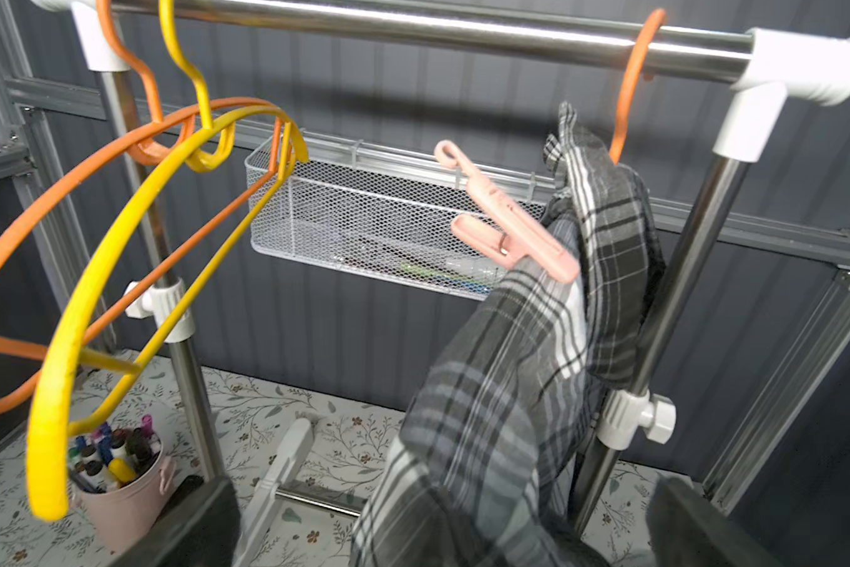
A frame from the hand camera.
Direction to move the gripper sideways, away from the pink clothespin near x=527, y=237: left.
The pink clothespin near x=527, y=237 is the target; the vertical direction the grey plaid shirt near x=460, y=464 needs to travel in the image is up.
